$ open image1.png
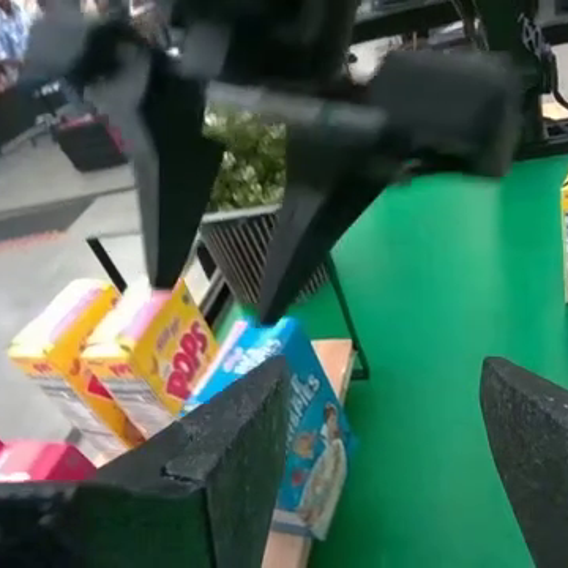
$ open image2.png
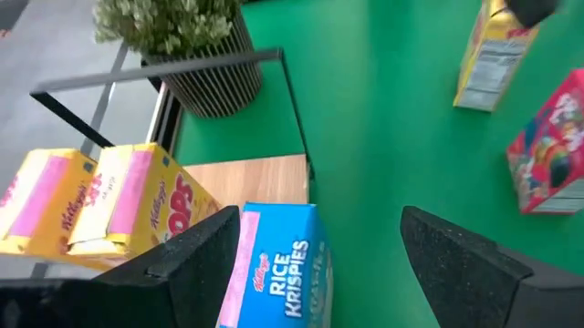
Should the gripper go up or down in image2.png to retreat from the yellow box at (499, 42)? down
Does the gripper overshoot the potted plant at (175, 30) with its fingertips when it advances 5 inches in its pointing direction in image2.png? no
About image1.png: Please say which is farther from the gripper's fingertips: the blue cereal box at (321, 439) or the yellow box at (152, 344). the yellow box
